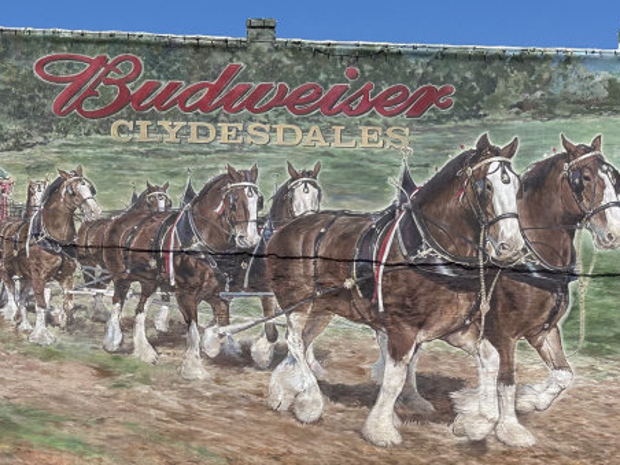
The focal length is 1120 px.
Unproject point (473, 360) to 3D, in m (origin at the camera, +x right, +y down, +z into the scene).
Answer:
(3.15, 2.46, 21.63)

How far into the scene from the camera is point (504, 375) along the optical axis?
21640 millimetres

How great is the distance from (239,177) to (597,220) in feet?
23.3

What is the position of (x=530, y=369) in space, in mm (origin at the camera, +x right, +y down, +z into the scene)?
(4243, 2655, 21740)

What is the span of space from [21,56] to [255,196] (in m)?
5.33

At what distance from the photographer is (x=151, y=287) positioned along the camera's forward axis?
21456mm

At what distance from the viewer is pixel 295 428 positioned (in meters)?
21.1

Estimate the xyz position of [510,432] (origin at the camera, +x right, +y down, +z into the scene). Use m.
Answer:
(3.84, 3.83, 21.43)

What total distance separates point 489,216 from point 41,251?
8.73 meters

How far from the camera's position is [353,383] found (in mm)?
21324

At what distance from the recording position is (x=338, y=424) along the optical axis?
21152 millimetres

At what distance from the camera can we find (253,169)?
22173 mm

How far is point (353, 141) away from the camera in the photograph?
22470mm

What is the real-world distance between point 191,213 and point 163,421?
409 centimetres

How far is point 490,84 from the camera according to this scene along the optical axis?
22.9m

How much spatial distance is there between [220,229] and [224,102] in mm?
2565

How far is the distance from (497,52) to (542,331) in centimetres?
564

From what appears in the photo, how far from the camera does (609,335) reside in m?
22.0
